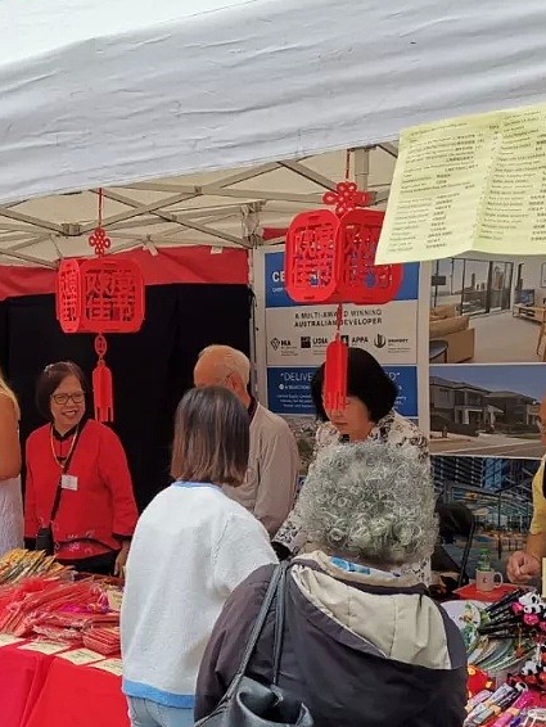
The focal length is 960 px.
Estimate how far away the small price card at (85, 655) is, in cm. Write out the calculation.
Endpoints: (57, 655), (104, 655)
Actual size ≈ 14.8 cm
Size in the image = 104 - 57 = 47 px
Distance from the camera = focal length * actual size / size in the image = 960 * 14.8 / 47 = 302.3 cm
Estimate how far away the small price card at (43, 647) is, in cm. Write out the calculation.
Endpoints: (25, 644), (66, 651)
Actual size ≈ 13.6 cm
Size in the image = sqrt((66 - 25)^2 + (651 - 644)^2) = 42 px
Distance from the camera = focal length * actual size / size in the image = 960 * 13.6 / 42 = 310.9 cm
